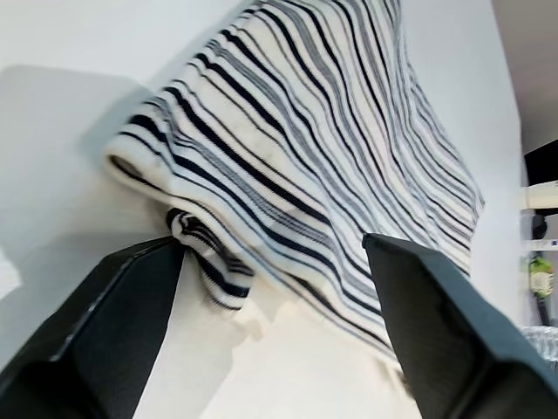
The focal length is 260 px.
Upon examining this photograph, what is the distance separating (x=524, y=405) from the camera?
0.042 meters

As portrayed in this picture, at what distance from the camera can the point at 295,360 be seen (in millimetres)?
125

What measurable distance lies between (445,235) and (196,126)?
9.53 inches

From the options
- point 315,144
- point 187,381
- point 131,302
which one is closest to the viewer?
point 131,302

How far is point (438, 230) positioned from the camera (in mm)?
237

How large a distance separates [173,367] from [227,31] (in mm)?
130

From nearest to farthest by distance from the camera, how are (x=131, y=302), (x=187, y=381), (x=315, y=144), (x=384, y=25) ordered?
1. (x=131, y=302)
2. (x=187, y=381)
3. (x=315, y=144)
4. (x=384, y=25)

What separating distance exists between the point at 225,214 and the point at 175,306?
0.037 meters

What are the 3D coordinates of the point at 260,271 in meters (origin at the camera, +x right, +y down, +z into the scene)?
(-0.007, 0.018, 0.103)

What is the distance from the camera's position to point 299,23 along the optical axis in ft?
0.407

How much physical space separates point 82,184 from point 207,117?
1.78 inches

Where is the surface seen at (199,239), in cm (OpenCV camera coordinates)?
(-2.7, 0.5, 8.9)

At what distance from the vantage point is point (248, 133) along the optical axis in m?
0.104

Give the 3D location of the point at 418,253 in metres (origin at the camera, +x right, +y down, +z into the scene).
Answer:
(0.037, 0.007, 0.069)

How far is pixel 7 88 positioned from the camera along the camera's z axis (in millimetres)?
69

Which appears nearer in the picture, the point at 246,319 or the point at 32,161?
the point at 32,161

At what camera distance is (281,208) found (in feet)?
0.359

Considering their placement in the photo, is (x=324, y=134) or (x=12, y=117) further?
(x=324, y=134)

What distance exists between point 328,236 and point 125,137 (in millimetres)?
87

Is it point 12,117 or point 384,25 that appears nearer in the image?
point 12,117

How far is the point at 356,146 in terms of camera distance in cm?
16.3

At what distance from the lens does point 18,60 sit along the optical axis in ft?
0.233

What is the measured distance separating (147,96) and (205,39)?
36 mm
